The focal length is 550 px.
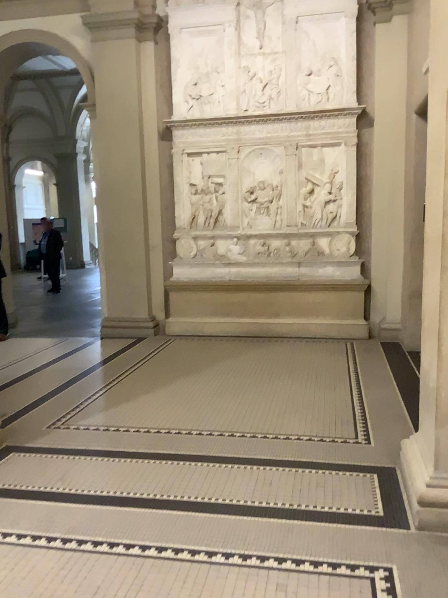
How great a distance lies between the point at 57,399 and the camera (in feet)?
15.5

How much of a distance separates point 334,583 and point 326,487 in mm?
867

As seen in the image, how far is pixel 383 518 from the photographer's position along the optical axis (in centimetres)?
280

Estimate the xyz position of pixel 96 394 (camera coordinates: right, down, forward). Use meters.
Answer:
(-1.13, 0.84, 4.84)

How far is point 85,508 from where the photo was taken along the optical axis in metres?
2.96

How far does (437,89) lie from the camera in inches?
101

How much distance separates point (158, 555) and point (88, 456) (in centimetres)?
128

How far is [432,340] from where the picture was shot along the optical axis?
2864 mm

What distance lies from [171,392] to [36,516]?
2083mm

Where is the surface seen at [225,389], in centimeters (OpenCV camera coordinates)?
(1, 81, 492)

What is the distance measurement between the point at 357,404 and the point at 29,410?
2672mm

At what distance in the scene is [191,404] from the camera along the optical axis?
4.56 m

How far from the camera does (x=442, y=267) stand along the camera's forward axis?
278 cm

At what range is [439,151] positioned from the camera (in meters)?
2.62

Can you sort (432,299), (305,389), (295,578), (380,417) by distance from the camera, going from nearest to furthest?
(295,578)
(432,299)
(380,417)
(305,389)

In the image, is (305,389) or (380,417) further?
(305,389)

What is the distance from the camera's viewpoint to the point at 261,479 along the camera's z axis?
10.7ft

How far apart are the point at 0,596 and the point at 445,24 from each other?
3147 mm

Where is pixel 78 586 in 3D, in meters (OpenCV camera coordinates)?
(-0.62, 1.22, 2.33)

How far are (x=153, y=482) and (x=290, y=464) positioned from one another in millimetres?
867

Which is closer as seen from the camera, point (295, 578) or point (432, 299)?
point (295, 578)

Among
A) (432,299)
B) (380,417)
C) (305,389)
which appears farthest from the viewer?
(305,389)
